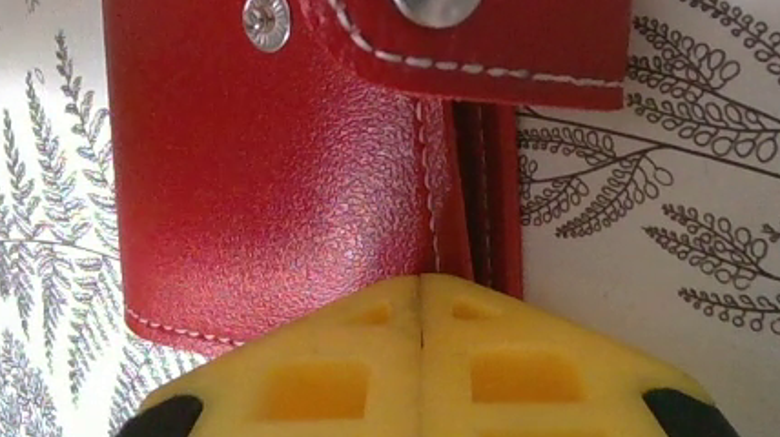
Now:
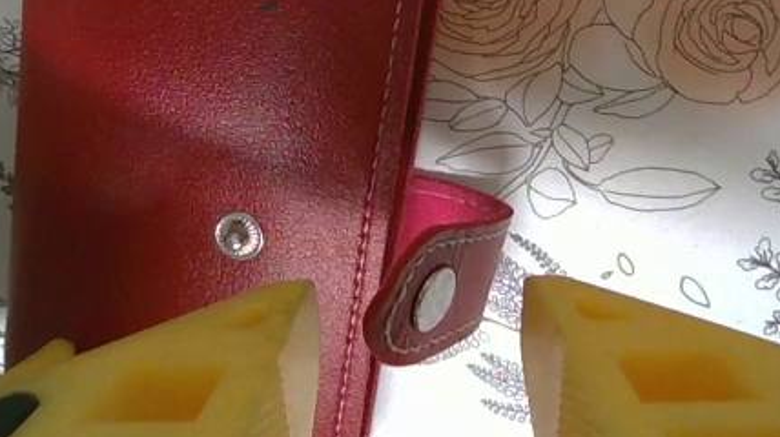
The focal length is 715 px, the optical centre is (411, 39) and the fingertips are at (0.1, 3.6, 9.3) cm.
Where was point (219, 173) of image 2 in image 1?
out of view
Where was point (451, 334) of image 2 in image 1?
[531, 77]
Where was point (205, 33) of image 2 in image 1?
out of view
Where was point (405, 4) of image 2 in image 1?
out of view
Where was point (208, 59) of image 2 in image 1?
out of view
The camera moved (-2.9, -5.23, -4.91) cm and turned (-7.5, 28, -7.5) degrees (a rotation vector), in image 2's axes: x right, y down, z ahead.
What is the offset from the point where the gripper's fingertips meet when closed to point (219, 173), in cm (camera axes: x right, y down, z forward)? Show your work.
Match in image 1: out of view, so can't triangulate
Estimated depth ≈ 12.1 cm
Right of the camera = (x − centre x) × depth ÷ focal length = (219 − 411) × 12.1 ÷ 715 = -3.2 cm
Down from the camera = (y − centre y) × depth ÷ focal length = (173 − 39) × 12.1 ÷ 715 = 2.3 cm
From the fingertips = (right, down, depth) − fingertips = (-3.2, 2.3, 12.1) − (0.1, 3.6, 9.3) = (-3.3, -1.3, 2.8) cm
Would closing now pinch that exact spot? no
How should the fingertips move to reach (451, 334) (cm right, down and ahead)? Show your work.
Match in image 1: (531, 77)
Lens distortion: small
With the camera's turn undone = (531, 77) rotated by (7.5, -28, 7.5) degrees = (173, -27)
Parallax in y = -27 − 334 = -361 px
Pixels from centre = -27 − 39 = -66 px
Depth = (focal length × move down − pixels from centre × move ahead) ÷ parallax = (715 × (-5.23) − (-66) × (-4.91)) ÷ (-361) = (-3739.45 − 324.06) ÷ (-361) = -4063.51 ÷ (-361) = 11.3 cm
Right of the camera = (x − centre x) × depth ÷ focal length = (451 − 411) × 11.3 ÷ 715 = 0.6 cm
Down from the camera = (y − centre y) × depth ÷ focal length = (334 − 39) × 11.3 ÷ 715 = 4.7 cm
From the fingertips = (right, down, depth) − fingertips = (0.6, 4.7, 11.3) − (0.1, 3.6, 9.3) = (0.5, 1.1, 2.0) cm
Would closing now pinch that exact spot? maybe
